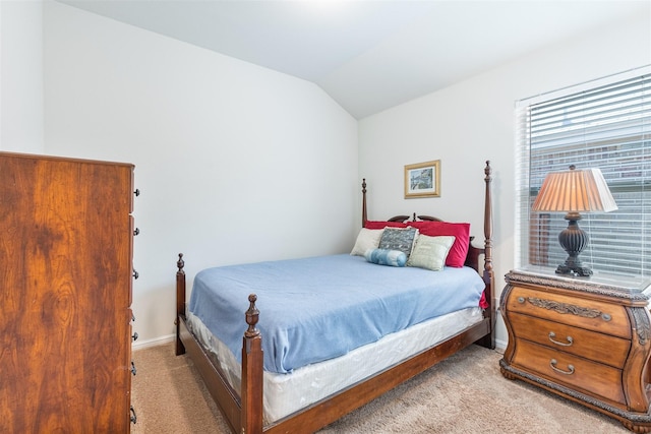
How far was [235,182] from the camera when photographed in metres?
3.18

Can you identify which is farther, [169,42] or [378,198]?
[378,198]

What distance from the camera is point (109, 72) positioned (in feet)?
8.39

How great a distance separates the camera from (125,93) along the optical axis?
2625mm

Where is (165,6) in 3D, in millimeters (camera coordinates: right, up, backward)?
(-1299, 1707, -2432)

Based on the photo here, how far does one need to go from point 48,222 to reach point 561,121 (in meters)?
3.26

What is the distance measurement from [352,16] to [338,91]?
1274 mm

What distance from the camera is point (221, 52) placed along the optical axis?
3.07 m

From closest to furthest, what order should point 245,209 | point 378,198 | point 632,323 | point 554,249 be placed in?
1. point 632,323
2. point 554,249
3. point 245,209
4. point 378,198

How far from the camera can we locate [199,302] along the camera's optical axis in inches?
84.1

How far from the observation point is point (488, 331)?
102 inches

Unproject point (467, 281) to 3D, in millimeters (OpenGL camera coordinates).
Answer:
(1142, -516, -2414)

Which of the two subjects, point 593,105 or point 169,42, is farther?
point 169,42

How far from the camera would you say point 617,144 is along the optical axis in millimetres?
2143

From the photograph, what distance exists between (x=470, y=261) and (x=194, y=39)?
11.0ft

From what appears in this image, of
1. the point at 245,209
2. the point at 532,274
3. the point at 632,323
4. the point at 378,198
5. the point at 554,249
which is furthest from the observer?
the point at 378,198

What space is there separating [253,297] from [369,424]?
41.5 inches

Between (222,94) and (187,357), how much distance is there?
2.52m

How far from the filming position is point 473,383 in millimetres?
2086

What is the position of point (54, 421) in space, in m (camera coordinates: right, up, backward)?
(-0.91, -0.69, -1.01)

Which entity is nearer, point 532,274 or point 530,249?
point 532,274

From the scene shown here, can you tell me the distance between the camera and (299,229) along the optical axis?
3664mm

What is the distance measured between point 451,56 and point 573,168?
56.8 inches
